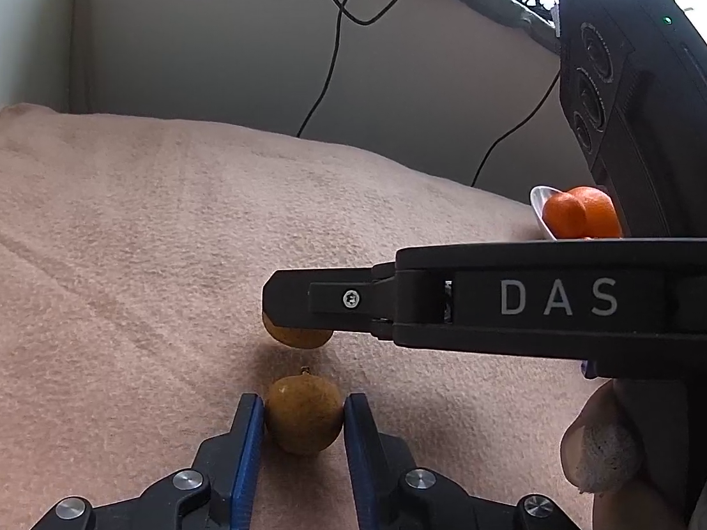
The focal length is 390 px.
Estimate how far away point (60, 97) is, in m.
0.305
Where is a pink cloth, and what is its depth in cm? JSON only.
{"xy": [54, 325], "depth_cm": 12.6}
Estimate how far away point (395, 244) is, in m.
0.216
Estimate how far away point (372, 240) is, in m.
0.211
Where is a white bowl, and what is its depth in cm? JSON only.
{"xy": [536, 204], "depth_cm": 26.5}
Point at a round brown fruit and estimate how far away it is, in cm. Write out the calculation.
Position in the image: (303, 405)
Opposite edges: (286, 377), (323, 449)
Size in pixels = sqrt((323 - 286)^2 + (449 - 377)^2) = 81 px
True size ≈ 2.6 cm
Depth = focal length * true size / size in pixels = 390 * 2.6 / 81 = 12.5 cm
